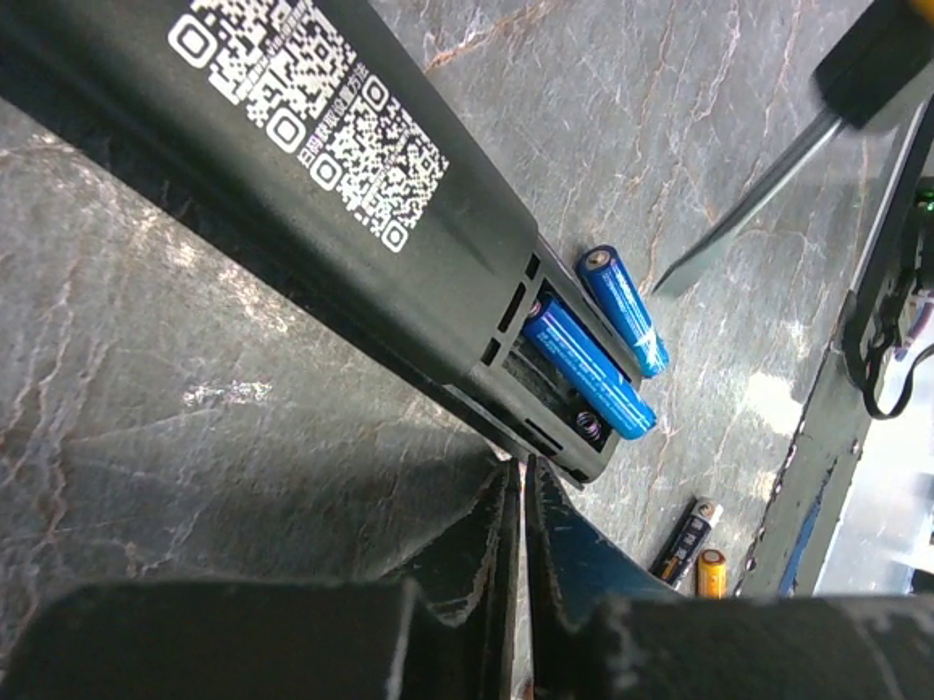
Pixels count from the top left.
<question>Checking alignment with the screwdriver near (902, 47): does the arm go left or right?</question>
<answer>My answer: right.</answer>
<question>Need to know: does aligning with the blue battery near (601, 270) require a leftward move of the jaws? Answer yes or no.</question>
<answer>no</answer>
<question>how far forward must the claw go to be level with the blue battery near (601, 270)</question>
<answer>Close to 3.8 centimetres.</answer>
